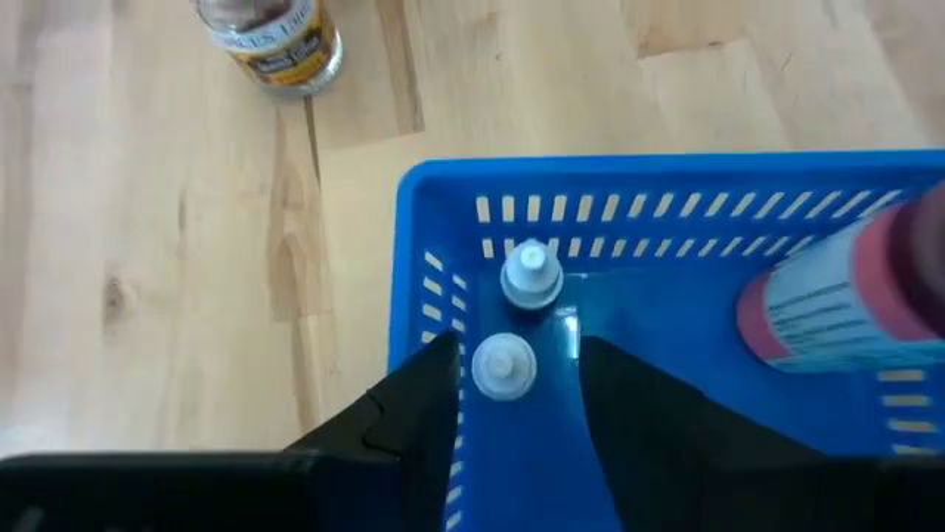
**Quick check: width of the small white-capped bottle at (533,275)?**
1.7 cm

